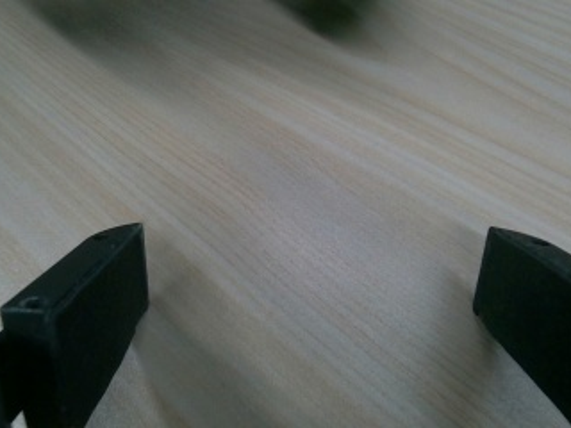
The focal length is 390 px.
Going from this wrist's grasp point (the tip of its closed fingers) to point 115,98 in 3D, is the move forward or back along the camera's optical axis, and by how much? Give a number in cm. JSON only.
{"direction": "forward", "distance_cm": 2.1}

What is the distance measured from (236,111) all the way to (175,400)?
0.296ft

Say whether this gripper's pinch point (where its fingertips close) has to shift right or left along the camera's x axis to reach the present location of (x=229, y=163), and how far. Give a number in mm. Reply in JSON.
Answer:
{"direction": "left", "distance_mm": 23}

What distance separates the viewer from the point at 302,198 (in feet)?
0.384

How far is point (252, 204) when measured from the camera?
0.380ft

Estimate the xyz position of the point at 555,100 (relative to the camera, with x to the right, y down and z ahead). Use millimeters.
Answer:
(96, -40, 140)

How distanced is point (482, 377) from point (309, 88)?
103 millimetres

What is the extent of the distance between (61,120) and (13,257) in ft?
0.164

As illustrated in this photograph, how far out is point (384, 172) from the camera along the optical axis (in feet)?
0.402

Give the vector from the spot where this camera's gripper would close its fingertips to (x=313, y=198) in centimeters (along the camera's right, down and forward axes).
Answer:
(0.3, -1.1, 0.4)

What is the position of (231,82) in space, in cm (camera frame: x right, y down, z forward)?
(-2.0, -4.7, 13.9)

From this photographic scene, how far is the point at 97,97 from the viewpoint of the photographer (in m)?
0.134

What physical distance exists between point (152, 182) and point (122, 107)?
0.034 metres

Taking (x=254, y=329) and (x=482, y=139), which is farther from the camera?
(x=482, y=139)

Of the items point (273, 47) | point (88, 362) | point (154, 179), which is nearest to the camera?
point (88, 362)

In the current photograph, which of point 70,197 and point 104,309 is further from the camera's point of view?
point 70,197

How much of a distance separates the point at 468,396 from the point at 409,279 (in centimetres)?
3.1

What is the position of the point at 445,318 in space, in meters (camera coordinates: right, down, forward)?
(0.041, 0.027, 0.102)

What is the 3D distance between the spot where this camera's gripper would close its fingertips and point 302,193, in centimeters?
1.4

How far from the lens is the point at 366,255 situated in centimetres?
10.9

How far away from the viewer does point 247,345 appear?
0.317ft

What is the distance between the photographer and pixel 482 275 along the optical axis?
90mm

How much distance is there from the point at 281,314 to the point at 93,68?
0.373ft

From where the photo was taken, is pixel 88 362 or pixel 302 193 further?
pixel 302 193

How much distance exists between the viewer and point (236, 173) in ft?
0.395

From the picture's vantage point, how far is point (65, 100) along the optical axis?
5.23 inches

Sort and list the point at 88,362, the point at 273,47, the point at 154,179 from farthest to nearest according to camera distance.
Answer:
the point at 273,47 > the point at 154,179 > the point at 88,362
